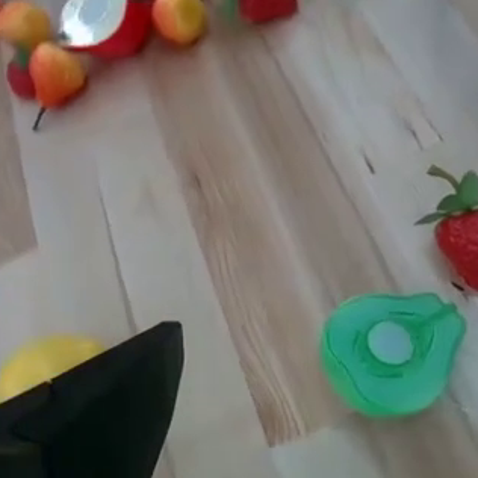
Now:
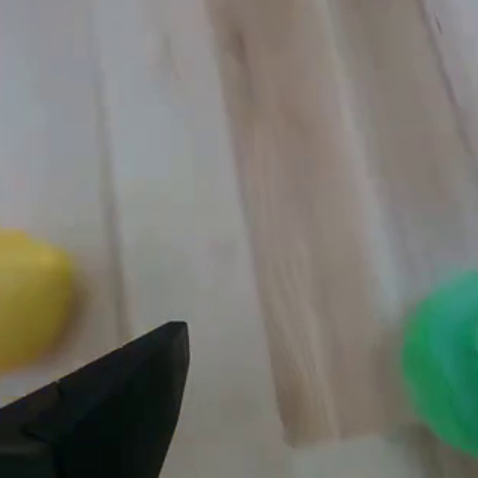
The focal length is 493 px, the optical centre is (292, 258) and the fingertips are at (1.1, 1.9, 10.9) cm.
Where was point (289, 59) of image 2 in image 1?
[230, 182]
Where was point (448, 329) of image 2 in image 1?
[346, 336]
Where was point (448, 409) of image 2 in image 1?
[355, 391]
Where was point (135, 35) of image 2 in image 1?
[127, 188]
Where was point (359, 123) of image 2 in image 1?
[283, 214]
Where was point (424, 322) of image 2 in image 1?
[329, 335]
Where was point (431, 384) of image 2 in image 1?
[342, 377]
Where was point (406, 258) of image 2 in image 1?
[328, 298]
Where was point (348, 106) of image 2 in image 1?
[274, 204]
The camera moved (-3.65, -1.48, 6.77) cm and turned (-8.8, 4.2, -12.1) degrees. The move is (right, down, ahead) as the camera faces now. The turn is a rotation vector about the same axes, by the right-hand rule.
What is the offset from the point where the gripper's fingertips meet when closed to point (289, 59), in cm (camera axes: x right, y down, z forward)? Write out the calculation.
In image 1: (230, 182)
Lens distortion: small
Without the rotation = (230, 182) rotated by (8.8, -4.2, 12.1) degrees = (216, 85)
Parallax in x = 216 − 289 = -73 px
Pixels from centre = 216 − 292 = -76 px
Depth = (focal length × move right − pixels from centre × move ahead) / parallax = (493 × (-3.65) − (-76) × 6.77) / (-73) = (-1799.45 − (-514.52)) / (-73) = -1284.93 / (-73) = 17.6 cm
Right of the camera = (x − centre x) × depth / focal length = (289 − 292) × 17.6 / 493 = -0.1 cm
Down from the camera = (y − centre y) × depth / focal length = (59 − 258) × 17.6 / 493 = -7.1 cm
Offset = (right, down, depth) − fingertips = (-0.1, -7.1, 17.6) − (1.1, 1.9, 10.9) = (-1.2, -9.0, 6.7) cm
If I closed now, would that point be between the fingertips? no
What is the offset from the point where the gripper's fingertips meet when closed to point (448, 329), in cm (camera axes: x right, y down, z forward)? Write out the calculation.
In image 1: (346, 336)
Lens distortion: small
Without the rotation = (346, 336) rotated by (8.8, -4.2, 12.1) degrees = (300, 266)
Parallax in x = 300 − 448 = -148 px
Pixels from centre = 300 − 292 = 8 px
Depth = (focal length × move right − pixels from centre × move ahead) / parallax = (493 × (-3.65) − 8 × 6.77) / (-148) = (-1799.45 − 54.16) / (-148) = -1853.61 / (-148) = 12.5 cm
Right of the camera = (x − centre x) × depth / focal length = (448 − 292) × 12.5 / 493 = 4.0 cm
Down from the camera = (y − centre y) × depth / focal length = (329 − 258) × 12.5 / 493 = 1.8 cm
Offset = (right, down, depth) − fingertips = (4.0, 1.8, 12.5) − (1.1, 1.9, 10.9) = (2.9, -0.1, 1.6) cm
If I closed now, would that point be between the fingertips? no
